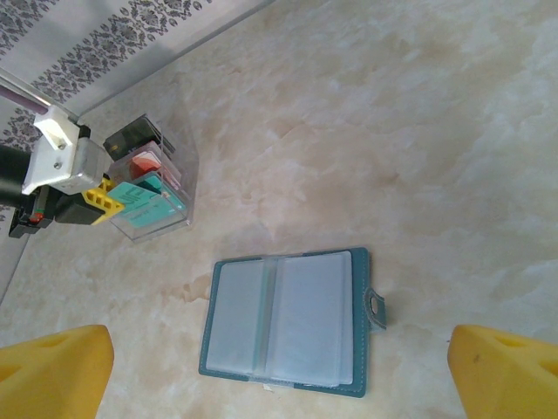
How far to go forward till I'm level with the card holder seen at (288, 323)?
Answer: 137 mm
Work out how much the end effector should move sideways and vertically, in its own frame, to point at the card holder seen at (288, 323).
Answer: right 7 mm, down 123 mm
